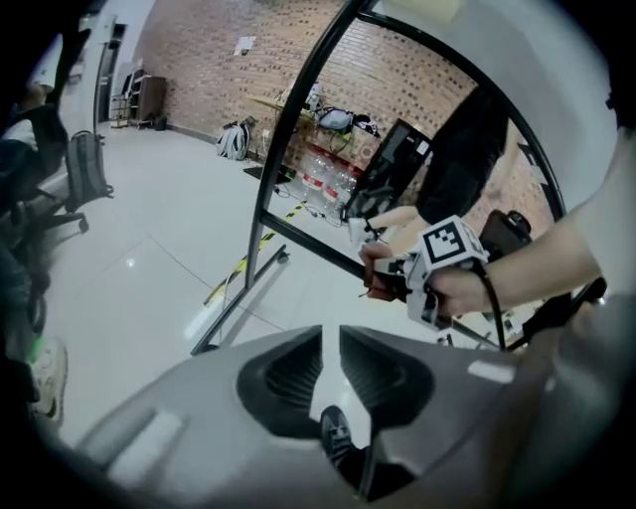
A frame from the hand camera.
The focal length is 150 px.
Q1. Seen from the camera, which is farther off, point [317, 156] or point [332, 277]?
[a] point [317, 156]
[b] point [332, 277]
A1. [a]

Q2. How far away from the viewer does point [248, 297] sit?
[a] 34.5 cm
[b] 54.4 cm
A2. [b]

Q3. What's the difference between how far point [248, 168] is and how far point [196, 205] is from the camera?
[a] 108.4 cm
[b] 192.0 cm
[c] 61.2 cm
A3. [c]

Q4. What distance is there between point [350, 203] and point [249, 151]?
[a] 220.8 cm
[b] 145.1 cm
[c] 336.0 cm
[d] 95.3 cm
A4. [b]

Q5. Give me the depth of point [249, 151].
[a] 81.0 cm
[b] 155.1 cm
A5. [b]

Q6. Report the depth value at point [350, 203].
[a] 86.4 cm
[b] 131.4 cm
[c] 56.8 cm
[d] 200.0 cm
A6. [b]

